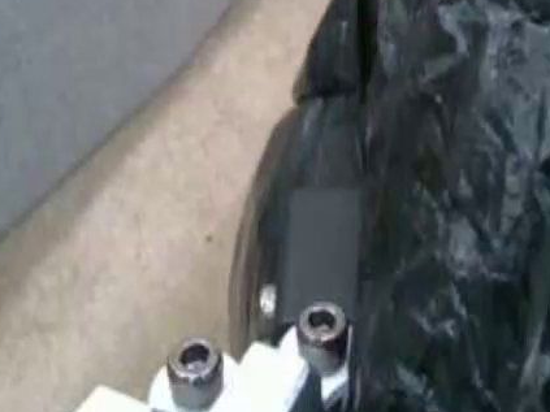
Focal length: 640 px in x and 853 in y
Pixel x=100, y=118 sits 582 millimetres from the camera.
Pixel x=130, y=325 and pixel x=66, y=397 are 59 millimetres apart.
A string stretched from pixel x=37, y=247 to pixel x=27, y=291 would measure 34 millimetres.
From the lens, pixel x=37, y=247 is about 536 millimetres away.
Pixel x=156, y=322 is at a depth of 497 millimetres.
